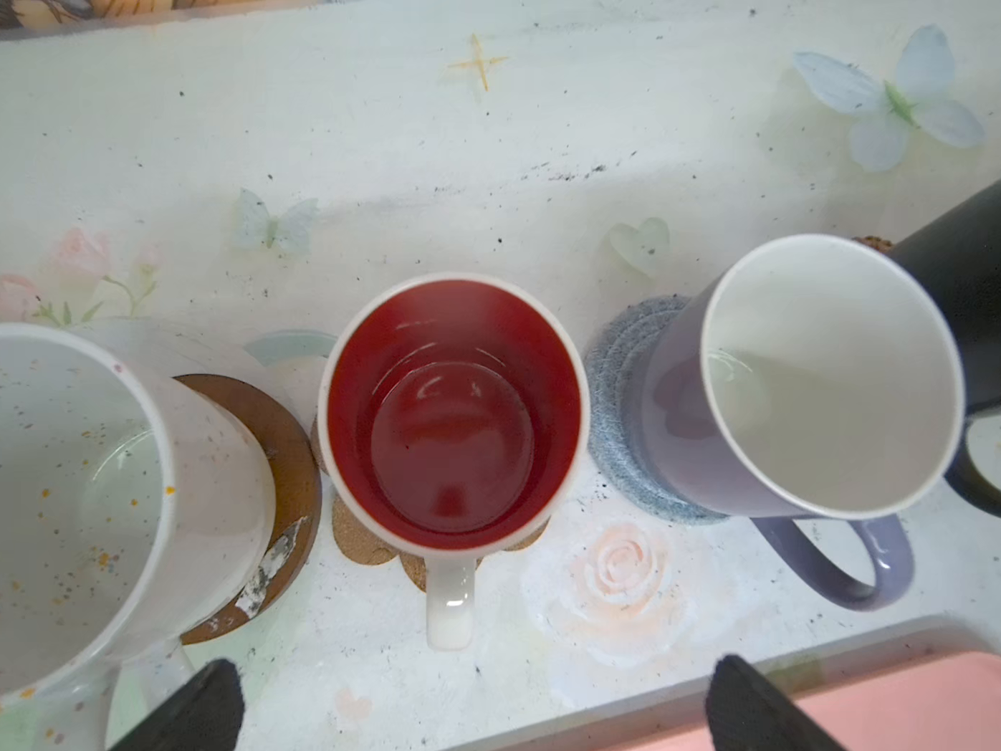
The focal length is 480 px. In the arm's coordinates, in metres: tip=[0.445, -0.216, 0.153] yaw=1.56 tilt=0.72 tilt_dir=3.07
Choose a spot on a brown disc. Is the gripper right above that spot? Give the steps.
Brown disc: pixel (291, 461)
Going straight down, the gripper lands at: (458, 612)
Gap right in the picture ≈ -0.076 m
Gap up in the picture ≈ 0.062 m
Picture right, in the arm's axes = (cos(yaw), sin(yaw)) = (cos(1.56), sin(1.56)) = (0.011, 1.000)
Picture up, in the arm's axes = (-sin(yaw), cos(yaw)) = (-1.000, 0.011)
Move = gap right · picture right + gap up · picture up = -0.076 · (0.011, 1.000) + 0.062 · (-1.000, 0.011) = (-0.063, -0.075) m
Target = tip + move = (0.445, -0.216) + (-0.063, -0.075) = (0.382, -0.291) m
Distance to move = √((-0.063)² + (-0.075)²) = 0.098 m
Lined up (within 0.02 m)? 0.098 ≥ 0.02, so no
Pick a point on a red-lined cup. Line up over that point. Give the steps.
Red-lined cup: pixel (453, 405)
Going straight down, the gripper lands at: (458, 612)
Gap right in the picture ≈ -0.003 m
Gap up in the picture ≈ 0.087 m
Picture right, in the arm's axes = (cos(yaw), sin(yaw)) = (cos(1.56), sin(1.56)) = (0.011, 1.000)
Picture up, in the arm's axes = (-sin(yaw), cos(yaw)) = (-1.000, 0.011)
Move = gap right · picture right + gap up · picture up = -0.003 · (0.011, 1.000) + 0.087 · (-1.000, 0.011) = (-0.087, -0.002) m
Target = tip + move = (0.445, -0.216) + (-0.087, -0.002) = (0.358, -0.218) m
Distance to move = √((-0.087)² + (-0.002)²) = 0.087 m
Lined up to begin with (within 0.02 m)? 0.087 ≥ 0.02, so no
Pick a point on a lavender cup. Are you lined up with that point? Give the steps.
Lavender cup: pixel (827, 373)
Going straight down, the gripper lands at: (458, 612)
Gap right in the picture ≈ 0.149 m
Gap up in the picture ≈ 0.089 m
Picture right, in the arm's axes = (cos(yaw), sin(yaw)) = (cos(1.56), sin(1.56)) = (0.011, 1.000)
Picture up, in the arm's axes = (-sin(yaw), cos(yaw)) = (-1.000, 0.011)
Move = gap right · picture right + gap up · picture up = 0.149 · (0.011, 1.000) + 0.089 · (-1.000, 0.011) = (-0.087, 0.150) m
Target = tip + move = (0.445, -0.216) + (-0.087, 0.150) = (0.358, -0.066) m
Distance to move = √((-0.087)² + 0.150²) = 0.173 m
Lined up (within 0.02 m)? 0.173 ≥ 0.02, so no
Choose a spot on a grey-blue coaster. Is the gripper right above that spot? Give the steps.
Grey-blue coaster: pixel (626, 416)
Going straight down, the gripper lands at: (458, 612)
Gap right in the picture ≈ 0.080 m
Gap up in the picture ≈ 0.083 m
Picture right, in the arm's axes = (cos(yaw), sin(yaw)) = (cos(1.56), sin(1.56)) = (0.011, 1.000)
Picture up, in the arm's axes = (-sin(yaw), cos(yaw)) = (-1.000, 0.011)
Move = gap right · picture right + gap up · picture up = 0.080 · (0.011, 1.000) + 0.083 · (-1.000, 0.011) = (-0.082, 0.081) m
Target = tip + move = (0.445, -0.216) + (-0.082, 0.081) = (0.363, -0.135) m
Distance to move = √((-0.082)² + 0.081²) = 0.115 m
Lined up (within 0.02 m)? 0.115 ≥ 0.02, so no
